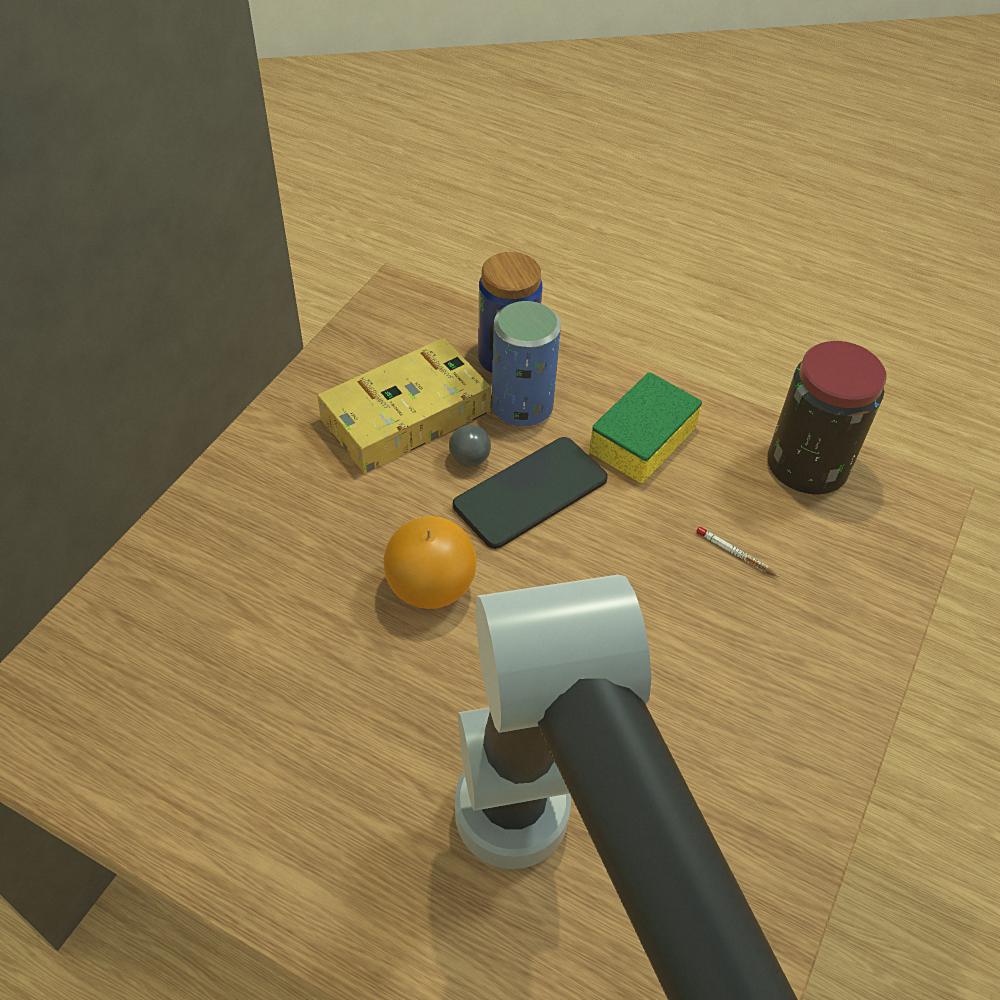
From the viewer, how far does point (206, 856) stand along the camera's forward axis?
835 millimetres

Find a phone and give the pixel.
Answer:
(529, 492)

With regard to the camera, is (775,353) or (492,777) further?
(775,353)

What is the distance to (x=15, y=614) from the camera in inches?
46.46

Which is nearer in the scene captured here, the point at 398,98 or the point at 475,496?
the point at 475,496

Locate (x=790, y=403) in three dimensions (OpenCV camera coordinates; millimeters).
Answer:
(277, -92, 1022)

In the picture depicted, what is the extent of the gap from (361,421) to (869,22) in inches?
117.07

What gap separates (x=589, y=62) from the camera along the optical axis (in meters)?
3.15

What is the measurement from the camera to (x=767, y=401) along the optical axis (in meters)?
2.30

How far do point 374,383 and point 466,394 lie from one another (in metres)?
0.10

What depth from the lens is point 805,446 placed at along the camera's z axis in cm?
102.8

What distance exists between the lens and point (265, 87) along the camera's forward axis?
302.3 centimetres

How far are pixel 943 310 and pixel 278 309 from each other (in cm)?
172.8

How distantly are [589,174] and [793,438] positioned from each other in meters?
1.94

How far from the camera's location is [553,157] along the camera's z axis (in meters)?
2.85

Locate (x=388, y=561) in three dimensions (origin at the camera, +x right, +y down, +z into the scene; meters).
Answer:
(-0.099, 0.054, 0.946)

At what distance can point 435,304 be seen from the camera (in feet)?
4.08

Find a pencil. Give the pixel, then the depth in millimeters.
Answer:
[735, 551], 1025 millimeters

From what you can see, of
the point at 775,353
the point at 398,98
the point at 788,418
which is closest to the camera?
the point at 788,418
